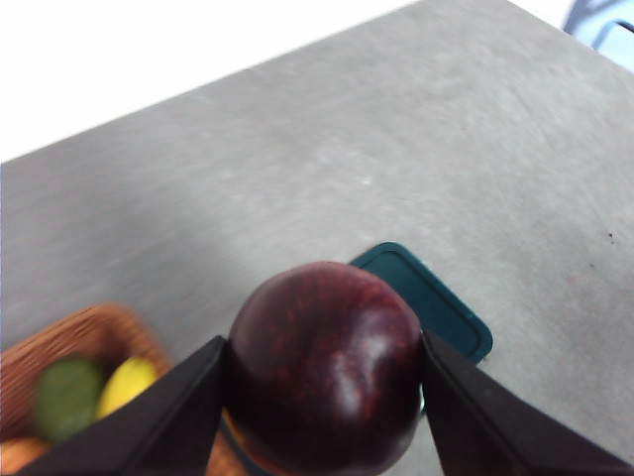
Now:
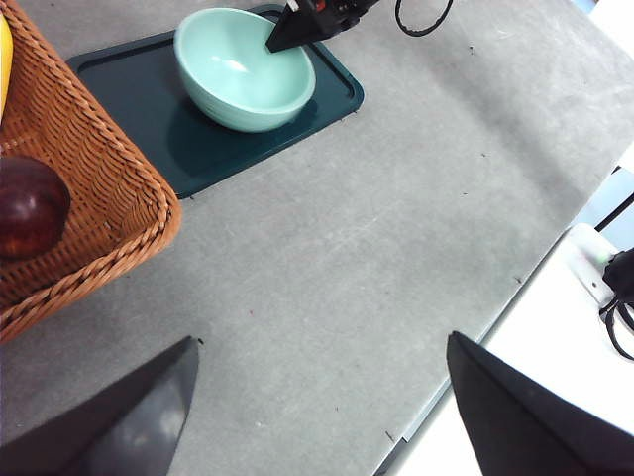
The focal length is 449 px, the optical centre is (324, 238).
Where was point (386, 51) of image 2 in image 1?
[511, 266]
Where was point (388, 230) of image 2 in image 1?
out of view
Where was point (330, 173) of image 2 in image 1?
hidden
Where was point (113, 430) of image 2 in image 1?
on the gripper
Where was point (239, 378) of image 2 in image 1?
out of view
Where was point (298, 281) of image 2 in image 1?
out of view
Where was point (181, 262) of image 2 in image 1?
out of view
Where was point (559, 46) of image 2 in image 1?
out of view
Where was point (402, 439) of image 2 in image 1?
out of view
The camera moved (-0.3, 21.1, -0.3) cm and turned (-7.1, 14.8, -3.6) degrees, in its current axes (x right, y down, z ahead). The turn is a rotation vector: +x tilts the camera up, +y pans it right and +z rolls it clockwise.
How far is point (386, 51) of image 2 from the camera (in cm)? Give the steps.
Match in image 1: (511, 266)
Lens distortion: small
Corrected for the turn = (511, 266) rotated by (7.1, -14.8, 3.6) degrees = (385, 217)
Shift in y = 217 - 51 = 166 px
Pixels from centre = 217 - 238 = -21 px
Depth = (focal length * move down - pixels from centre * move ahead) / shift = (449 * 21.1 - (-21) * (-0.3)) / 166 = (9473.9 - 6.3) / 166 = 9467.6 / 166 = 57.0 cm
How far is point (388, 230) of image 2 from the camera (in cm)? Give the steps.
Match in image 1: out of view, so can't triangulate
Depth ≈ 43.7 cm
